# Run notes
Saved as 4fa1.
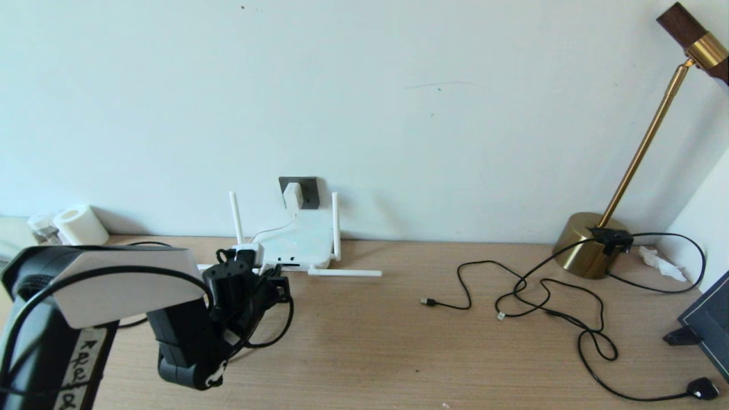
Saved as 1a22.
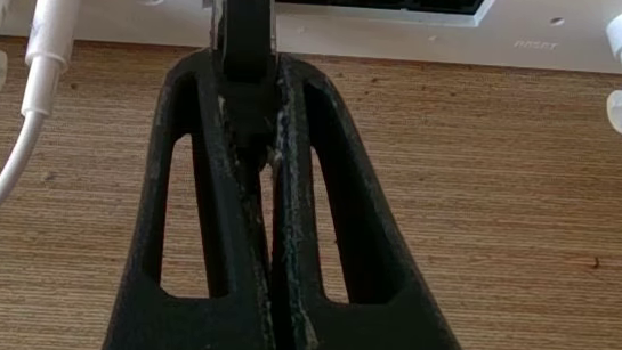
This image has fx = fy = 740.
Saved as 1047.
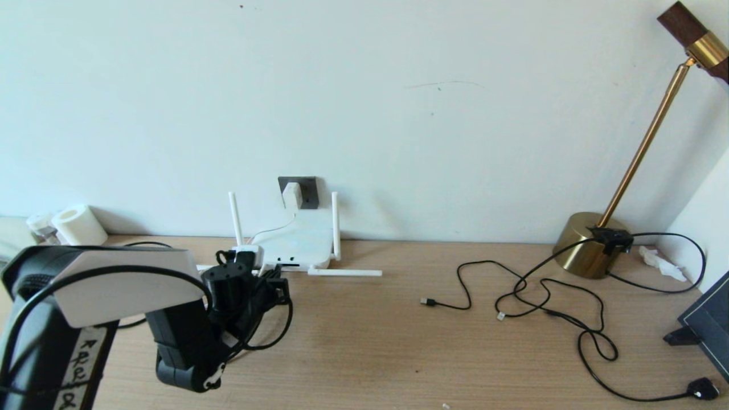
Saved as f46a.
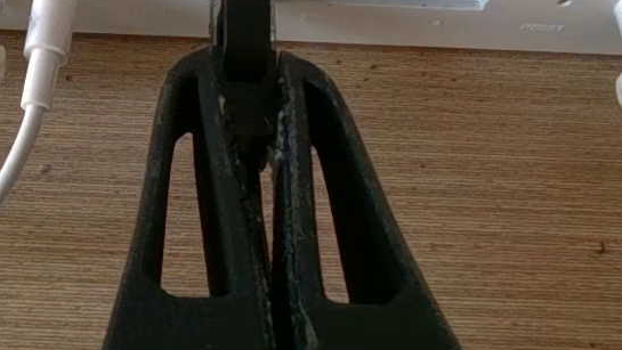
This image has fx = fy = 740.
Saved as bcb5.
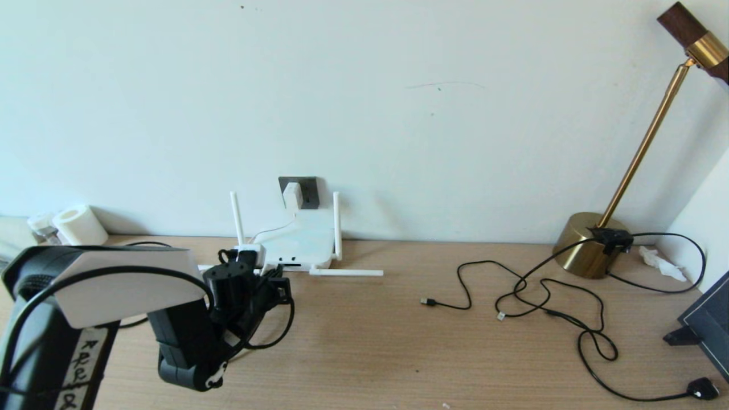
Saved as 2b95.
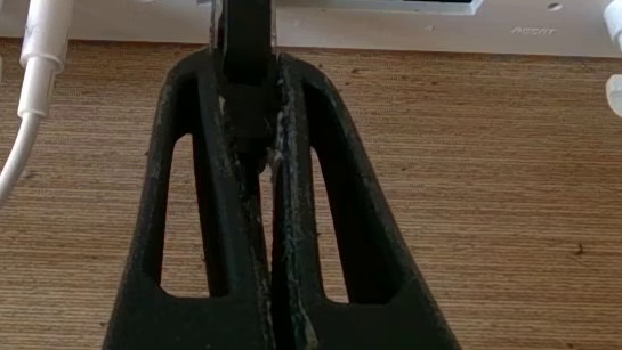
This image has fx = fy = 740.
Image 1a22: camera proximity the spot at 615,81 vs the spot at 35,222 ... the spot at 35,222
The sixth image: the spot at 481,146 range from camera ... 17.9 centimeters
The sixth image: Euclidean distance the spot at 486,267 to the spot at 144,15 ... 9.1 centimeters
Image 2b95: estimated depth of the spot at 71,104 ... 16.5 centimeters
